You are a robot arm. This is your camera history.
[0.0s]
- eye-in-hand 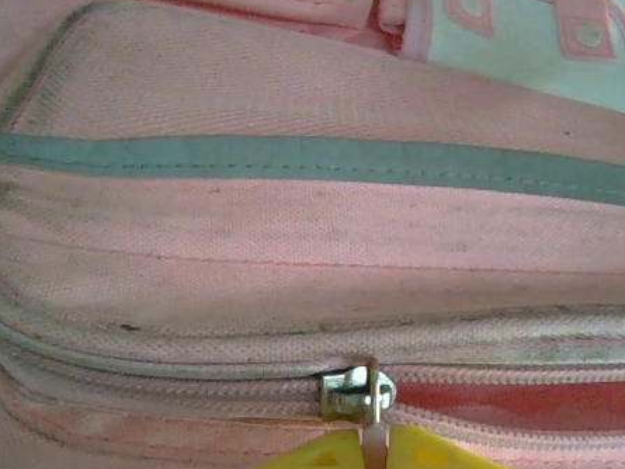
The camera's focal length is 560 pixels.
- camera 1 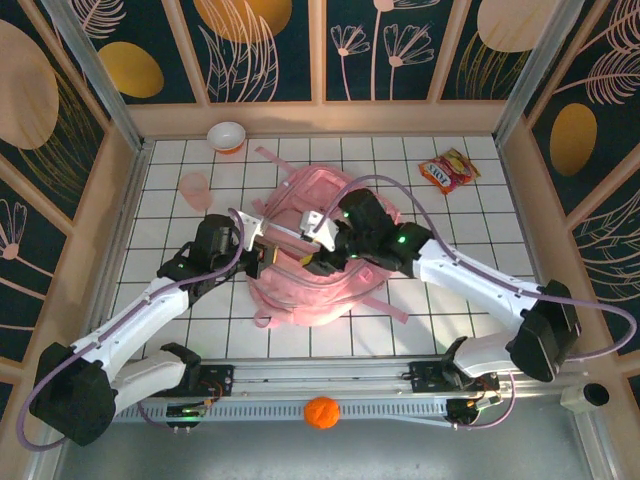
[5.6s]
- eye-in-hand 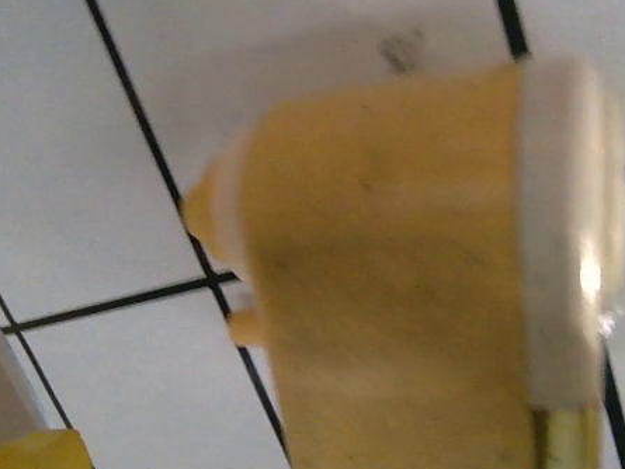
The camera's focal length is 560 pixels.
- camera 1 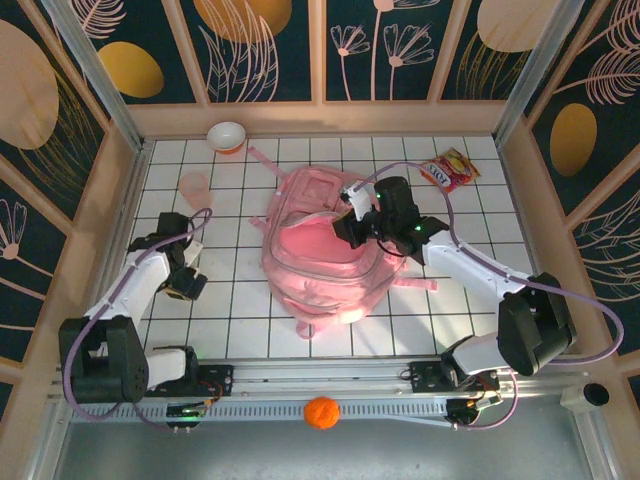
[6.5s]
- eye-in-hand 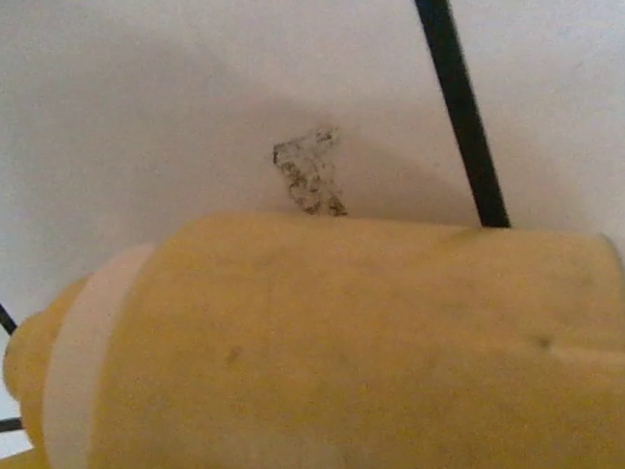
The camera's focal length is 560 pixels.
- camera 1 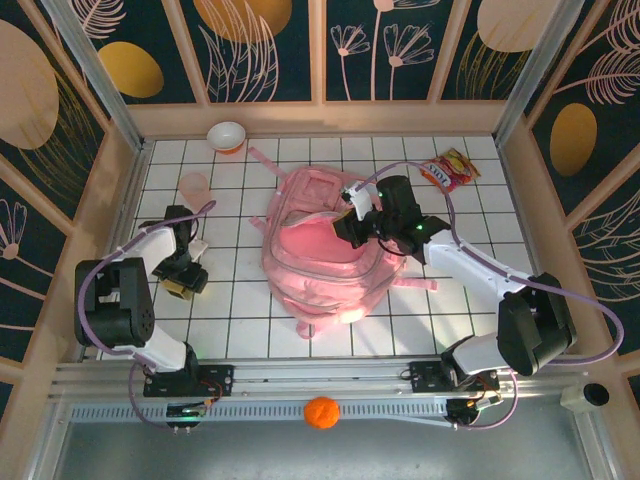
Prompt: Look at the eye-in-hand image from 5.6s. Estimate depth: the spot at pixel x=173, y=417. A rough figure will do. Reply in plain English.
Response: By my estimate, the spot at pixel x=173, y=417 is 20 centimetres from the camera.

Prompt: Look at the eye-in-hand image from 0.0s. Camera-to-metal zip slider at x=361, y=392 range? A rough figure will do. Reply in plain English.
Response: The distance between the lens and the metal zip slider at x=361, y=392 is 9 centimetres.

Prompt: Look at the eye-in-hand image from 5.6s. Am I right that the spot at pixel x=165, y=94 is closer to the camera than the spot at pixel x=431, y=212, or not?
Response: nope

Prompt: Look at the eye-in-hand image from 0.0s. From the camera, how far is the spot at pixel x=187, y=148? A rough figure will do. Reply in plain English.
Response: Measured from the camera, the spot at pixel x=187, y=148 is 13 centimetres away.

